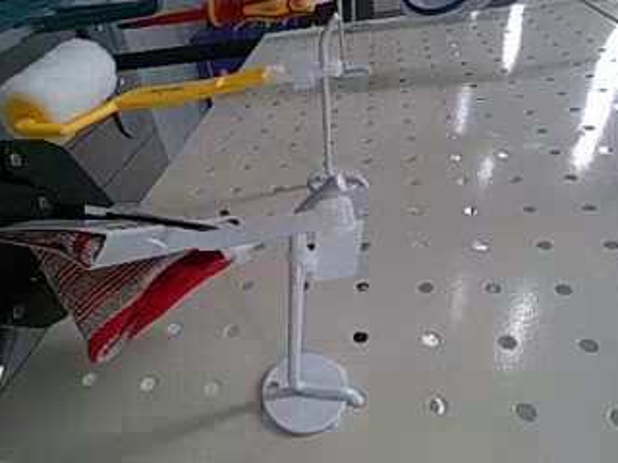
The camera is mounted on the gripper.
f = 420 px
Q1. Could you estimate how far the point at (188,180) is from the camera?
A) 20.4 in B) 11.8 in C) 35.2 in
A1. B

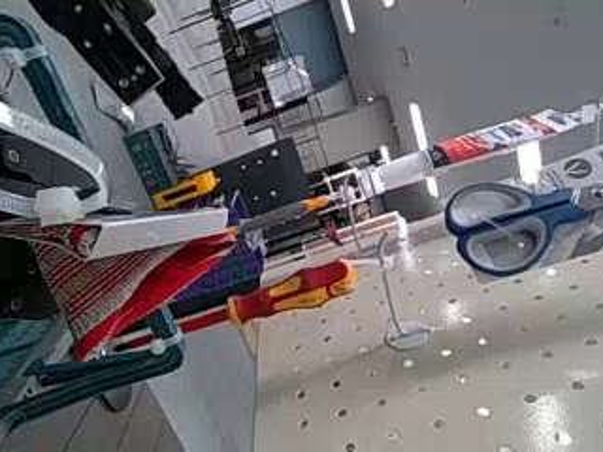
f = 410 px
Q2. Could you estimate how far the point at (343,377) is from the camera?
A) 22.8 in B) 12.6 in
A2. B

